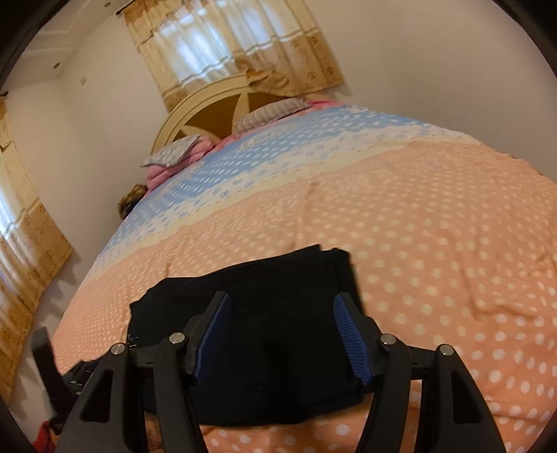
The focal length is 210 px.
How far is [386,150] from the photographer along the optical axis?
39.5cm

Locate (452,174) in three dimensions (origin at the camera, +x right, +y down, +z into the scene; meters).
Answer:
(0.269, -0.102, 0.241)

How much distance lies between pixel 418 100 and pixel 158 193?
201.5 centimetres

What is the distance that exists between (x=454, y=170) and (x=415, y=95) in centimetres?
162.5

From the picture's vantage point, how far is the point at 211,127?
160.0 centimetres

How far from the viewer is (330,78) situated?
142.2 cm

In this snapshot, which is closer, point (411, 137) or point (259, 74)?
point (411, 137)

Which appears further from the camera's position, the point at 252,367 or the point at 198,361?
the point at 252,367

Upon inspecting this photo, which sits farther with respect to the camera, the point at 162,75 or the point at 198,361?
the point at 162,75

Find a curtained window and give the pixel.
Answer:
(226, 42)

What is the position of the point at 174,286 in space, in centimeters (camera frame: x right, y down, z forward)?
(-11.3, 5.1, 20.8)

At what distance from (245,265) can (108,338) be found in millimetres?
374

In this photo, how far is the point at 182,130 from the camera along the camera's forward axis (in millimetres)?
1579

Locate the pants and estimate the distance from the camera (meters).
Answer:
(265, 314), 0.157 meters

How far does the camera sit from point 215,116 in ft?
5.08

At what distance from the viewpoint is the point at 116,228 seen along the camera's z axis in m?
1.72

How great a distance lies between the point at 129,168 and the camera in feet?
5.59

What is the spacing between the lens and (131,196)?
158.1 centimetres

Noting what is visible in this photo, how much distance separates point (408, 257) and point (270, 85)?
180.3cm
